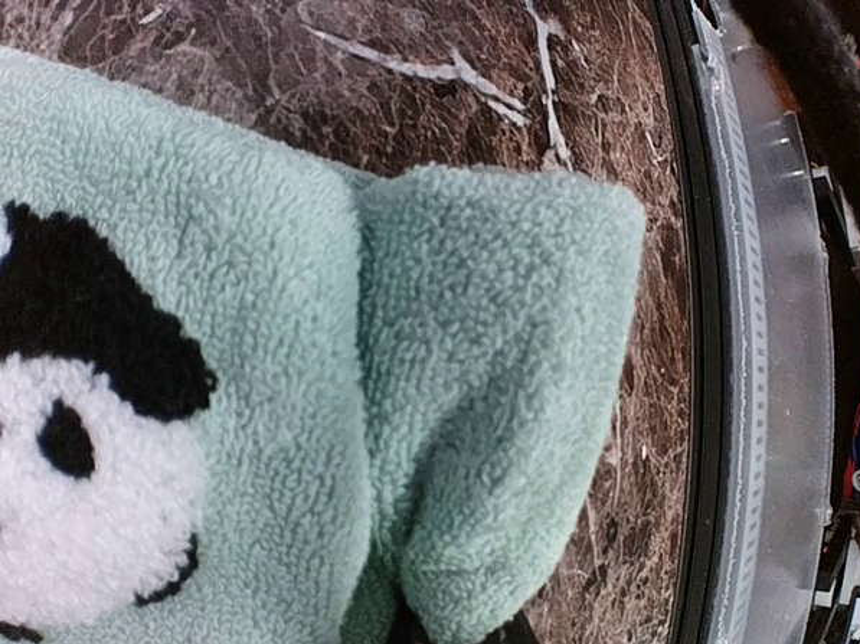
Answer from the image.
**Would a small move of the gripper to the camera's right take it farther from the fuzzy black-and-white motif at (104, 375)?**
yes

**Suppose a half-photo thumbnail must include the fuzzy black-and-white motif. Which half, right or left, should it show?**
left

